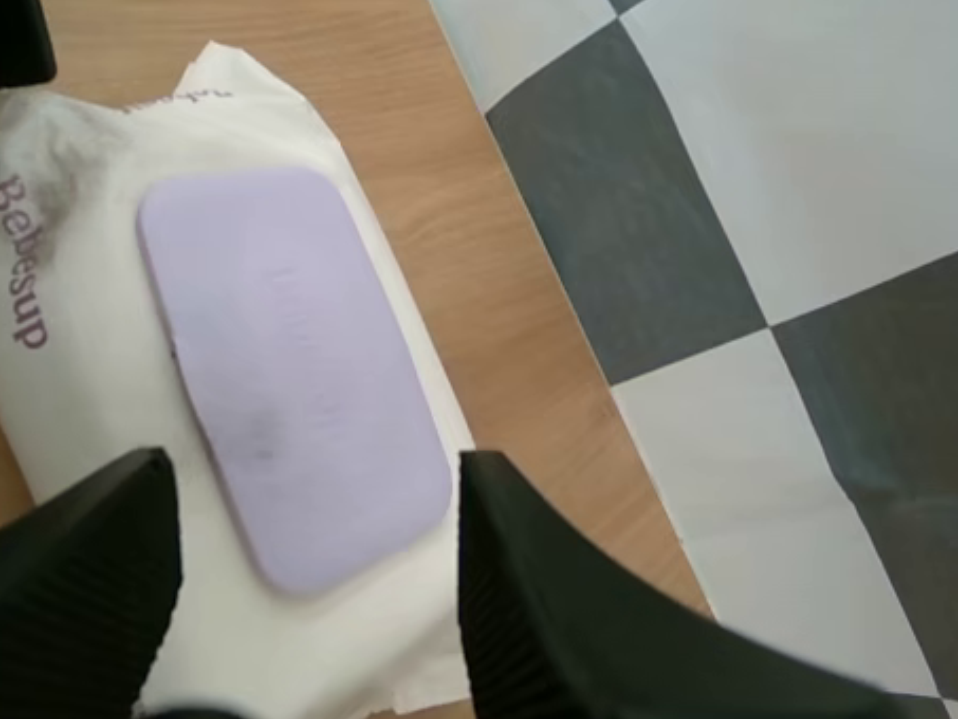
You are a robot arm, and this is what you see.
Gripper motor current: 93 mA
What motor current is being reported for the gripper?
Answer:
93 mA
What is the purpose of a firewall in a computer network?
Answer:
A firewall monitors and filters network traffic in order to block unauthorised access.
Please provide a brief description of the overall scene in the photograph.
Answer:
A white soft package with a lilac lid and purple lettering lies on a wood-grain surface between the black fingers of a gripper. To the right, a black-and-white checkered sheet or surface is visible.
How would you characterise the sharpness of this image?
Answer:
Somewhat soft and blurry.
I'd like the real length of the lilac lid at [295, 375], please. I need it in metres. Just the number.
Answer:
0.11
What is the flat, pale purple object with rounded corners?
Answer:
It is the lid of a soft package.
